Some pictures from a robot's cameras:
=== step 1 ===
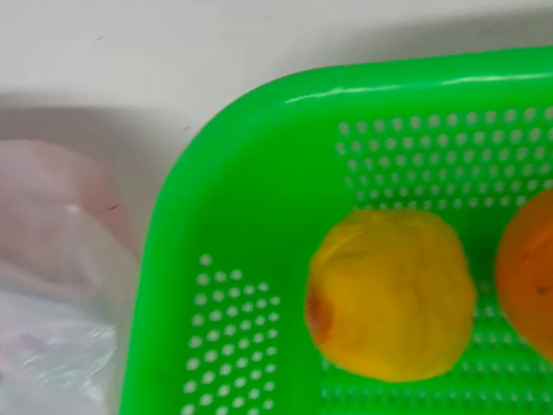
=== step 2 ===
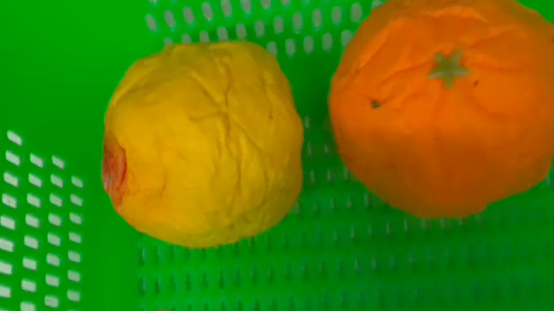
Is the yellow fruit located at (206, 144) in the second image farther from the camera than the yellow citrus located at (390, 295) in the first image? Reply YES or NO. NO
